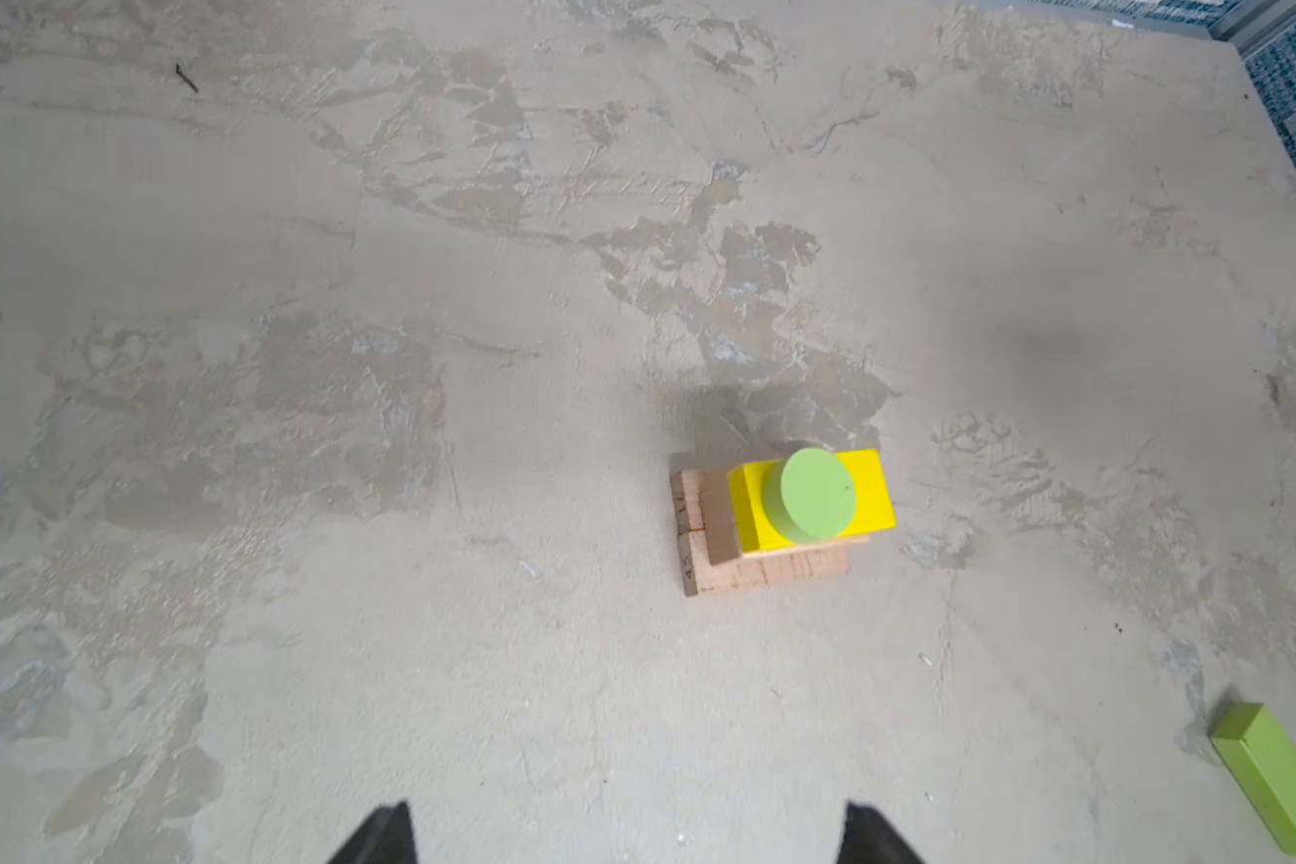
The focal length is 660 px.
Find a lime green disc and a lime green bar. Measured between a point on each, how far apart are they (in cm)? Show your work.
Lime green disc: at (812, 485), depth: about 23.2 cm
Lime green bar: at (1250, 738), depth: about 32.8 cm
Difference in the image plane: about 27.7 cm
Depth difference = 32.8 - 23.2 = 9.6 cm
Total distance = sqrt(difference in the image plane^2 + depth difference^2) = sqrt(27.7^2 + 9.6^2) = 29.3 cm
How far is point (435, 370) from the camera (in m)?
0.285
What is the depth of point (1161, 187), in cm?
47.4
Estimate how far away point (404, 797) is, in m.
0.235
